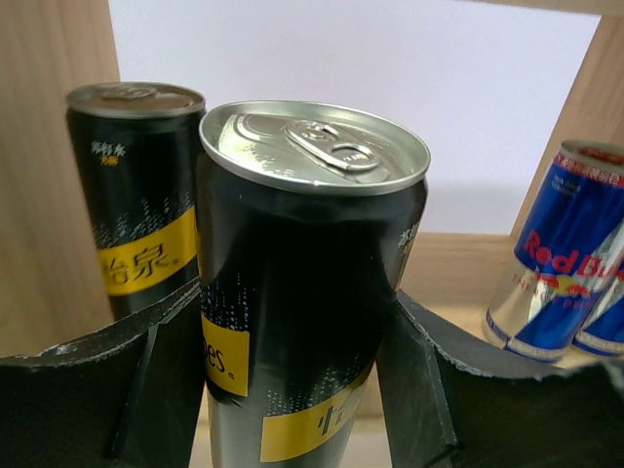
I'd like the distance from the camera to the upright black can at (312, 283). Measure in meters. Around 0.083 m.
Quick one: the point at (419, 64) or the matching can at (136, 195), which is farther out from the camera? The point at (419, 64) is the farther one.
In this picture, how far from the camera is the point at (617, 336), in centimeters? 24.6 cm, roughly.
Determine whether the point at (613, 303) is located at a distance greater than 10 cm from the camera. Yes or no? yes
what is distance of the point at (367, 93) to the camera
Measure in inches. The point at (367, 93) sits about 12.5 in away.
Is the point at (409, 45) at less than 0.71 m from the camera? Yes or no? yes
